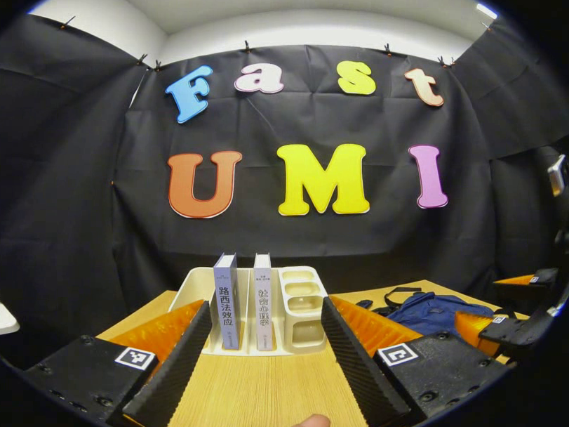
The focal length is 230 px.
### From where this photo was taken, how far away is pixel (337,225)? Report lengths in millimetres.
764 millimetres

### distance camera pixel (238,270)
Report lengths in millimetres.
531 millimetres

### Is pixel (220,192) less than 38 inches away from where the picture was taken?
Yep

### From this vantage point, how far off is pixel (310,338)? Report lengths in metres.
0.38 metres

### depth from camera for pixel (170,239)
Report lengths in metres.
0.72 metres

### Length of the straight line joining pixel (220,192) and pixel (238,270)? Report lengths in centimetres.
34 centimetres

